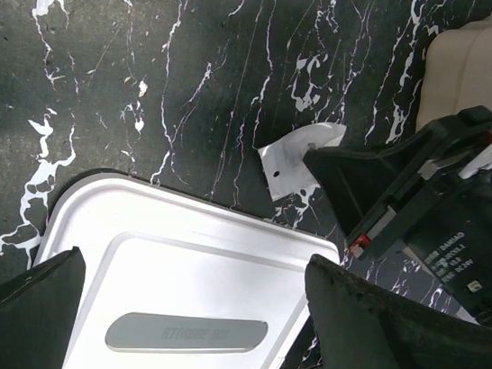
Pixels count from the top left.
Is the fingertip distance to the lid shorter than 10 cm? nope
